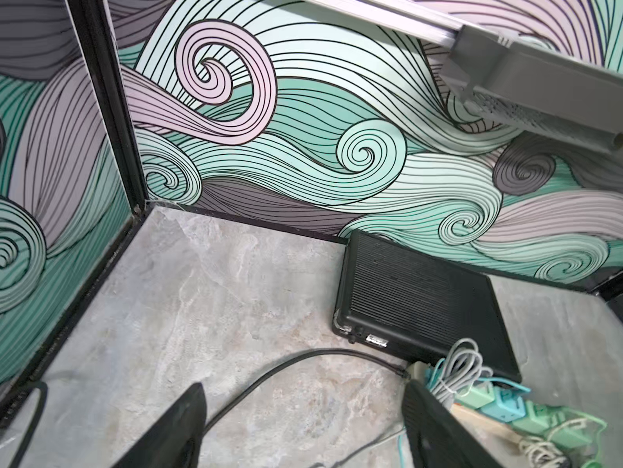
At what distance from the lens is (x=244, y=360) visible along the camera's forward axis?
385 millimetres

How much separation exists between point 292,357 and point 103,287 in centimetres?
31.2

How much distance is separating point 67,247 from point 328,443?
18.45 inches

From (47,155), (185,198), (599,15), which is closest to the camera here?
(47,155)

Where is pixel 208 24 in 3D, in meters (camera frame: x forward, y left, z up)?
(0.376, 0.146, 0.278)

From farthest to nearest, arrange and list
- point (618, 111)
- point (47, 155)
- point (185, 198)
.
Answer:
point (185, 198) > point (47, 155) > point (618, 111)

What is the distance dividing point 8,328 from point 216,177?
0.364 m

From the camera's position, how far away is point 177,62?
40.6 cm

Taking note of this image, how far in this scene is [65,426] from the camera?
29.2 cm

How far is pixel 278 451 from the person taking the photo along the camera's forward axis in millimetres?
323

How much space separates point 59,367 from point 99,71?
39.0cm

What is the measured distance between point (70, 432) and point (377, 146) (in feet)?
1.905

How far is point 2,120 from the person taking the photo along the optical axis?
0.915ft

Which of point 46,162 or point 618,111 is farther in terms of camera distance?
point 46,162

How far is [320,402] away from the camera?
1.221 feet

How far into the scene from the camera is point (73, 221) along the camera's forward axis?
403 mm

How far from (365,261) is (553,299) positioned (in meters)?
0.516

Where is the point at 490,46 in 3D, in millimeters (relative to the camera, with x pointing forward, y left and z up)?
(301, -199, 194)

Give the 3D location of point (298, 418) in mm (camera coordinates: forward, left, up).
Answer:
(353, 18, -235)

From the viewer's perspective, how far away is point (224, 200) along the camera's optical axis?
1.897 ft

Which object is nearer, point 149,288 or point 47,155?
point 47,155

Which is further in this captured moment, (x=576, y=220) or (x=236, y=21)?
(x=576, y=220)

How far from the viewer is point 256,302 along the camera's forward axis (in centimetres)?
45.0
